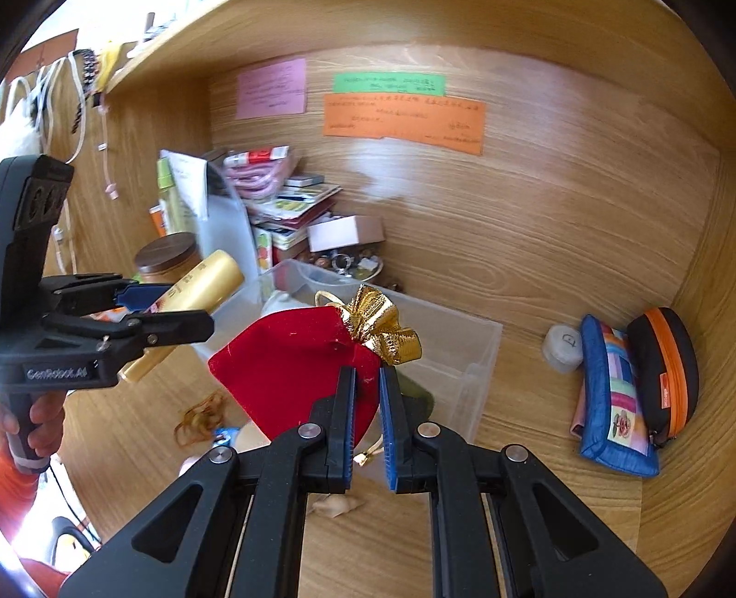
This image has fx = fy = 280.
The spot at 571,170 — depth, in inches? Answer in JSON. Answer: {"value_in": 9.0}
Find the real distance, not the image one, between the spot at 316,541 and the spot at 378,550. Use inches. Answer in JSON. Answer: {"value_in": 1.9}
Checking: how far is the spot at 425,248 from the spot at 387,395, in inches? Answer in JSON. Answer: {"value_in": 11.7}
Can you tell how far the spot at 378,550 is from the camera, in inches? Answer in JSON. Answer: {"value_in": 6.0}
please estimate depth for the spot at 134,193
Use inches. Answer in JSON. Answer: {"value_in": 12.6}
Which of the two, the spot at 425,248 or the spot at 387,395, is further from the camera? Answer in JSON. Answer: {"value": "spot at 425,248"}
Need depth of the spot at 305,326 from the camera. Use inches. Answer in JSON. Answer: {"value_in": 4.8}
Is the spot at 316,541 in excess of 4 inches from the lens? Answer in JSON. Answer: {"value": true}
